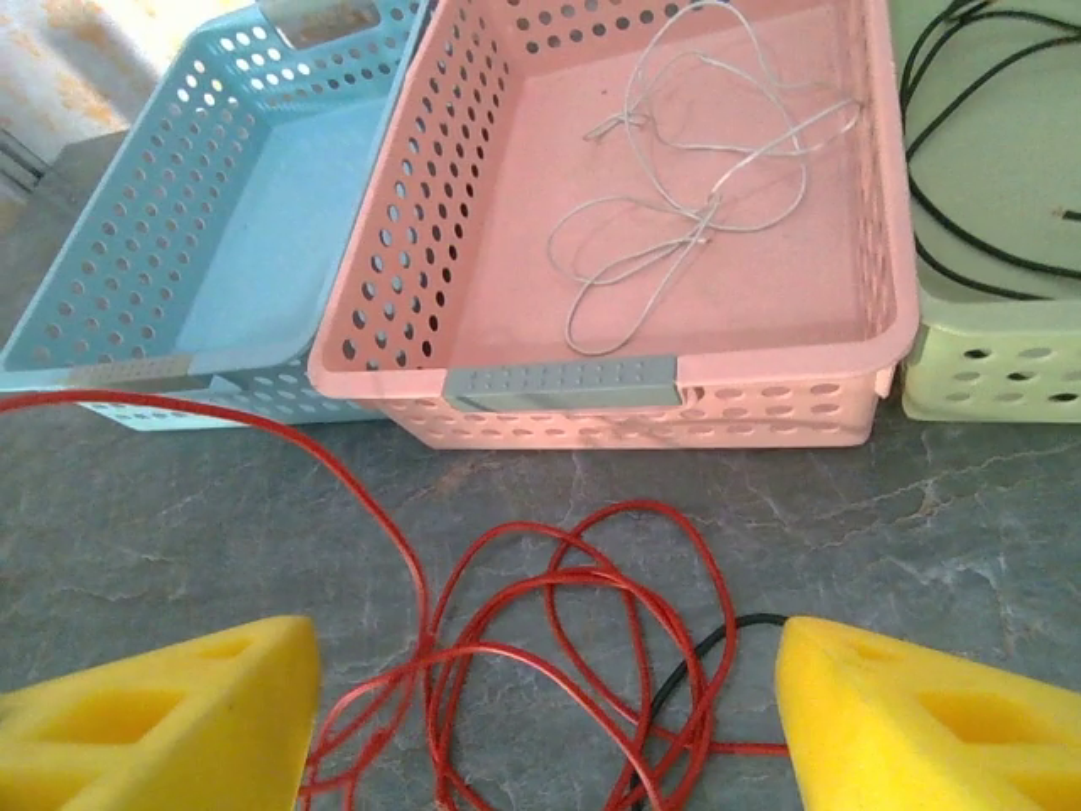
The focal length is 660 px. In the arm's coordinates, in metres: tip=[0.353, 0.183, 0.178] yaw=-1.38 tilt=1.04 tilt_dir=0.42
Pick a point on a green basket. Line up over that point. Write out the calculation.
Green basket: pixel (992, 359)
Where the gripper would land: (721, 733)
Gap right in the image: about 0.101 m
Gap up in the image: about 0.094 m
Image right, in the arm's axes = (cos(yaw), sin(yaw)) = (cos(-1.38), sin(-1.38)) = (0.190, -0.982)
Image up, in the arm's axes = (-sin(yaw), cos(yaw)) = (0.982, 0.190)
Move = gap right * image right + gap up * image up = 0.101 * (0.190, -0.982) + 0.094 * (0.982, 0.190) = (0.111, -0.081) m
Target = tip + move = (0.353, 0.183) + (0.111, -0.081) = (0.464, 0.102) m
Distance to move = sqrt(0.111^2 + (-0.081)^2) = 0.137 m
Lined up before moving (within 0.02 m)? 0.137 >= 0.02, so no
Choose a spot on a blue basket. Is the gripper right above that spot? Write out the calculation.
Blue basket: pixel (186, 288)
Where the gripper would land: (721, 733)
Gap right in the image: about -0.311 m
Gap up in the image: about 0.273 m
Image right, in the arm's axes = (cos(yaw), sin(yaw)) = (cos(-1.38), sin(-1.38)) = (0.190, -0.982)
Image up, in the arm's axes = (-sin(yaw), cos(yaw)) = (0.982, 0.190)
Move = gap right * image right + gap up * image up = -0.311 * (0.190, -0.982) + 0.273 * (0.982, 0.190) = (0.209, 0.357) m
Target = tip + move = (0.353, 0.183) + (0.209, 0.357) = (0.562, 0.540) m
Distance to move = sqrt(0.209^2 + 0.357^2) = 0.414 m
Lined up (within 0.02 m)? 0.414 >= 0.02, so no
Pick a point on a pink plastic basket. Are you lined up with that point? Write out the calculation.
Pink plastic basket: pixel (467, 228)
Where the gripper would land: (721, 733)
Gap right in the image: about -0.101 m
Gap up in the image: about 0.249 m
Image right, in the arm's axes = (cos(yaw), sin(yaw)) = (cos(-1.38), sin(-1.38)) = (0.190, -0.982)
Image up, in the arm's axes = (-sin(yaw), cos(yaw)) = (0.982, 0.190)
Move = gap right * image right + gap up * image up = -0.101 * (0.190, -0.982) + 0.249 * (0.982, 0.190) = (0.225, 0.146) m
Target = tip + move = (0.353, 0.183) + (0.225, 0.146) = (0.578, 0.329) m
Distance to move = sqrt(0.225^2 + 0.146^2) = 0.268 m
Lined up (within 0.02 m)? 0.268 >= 0.02, so no
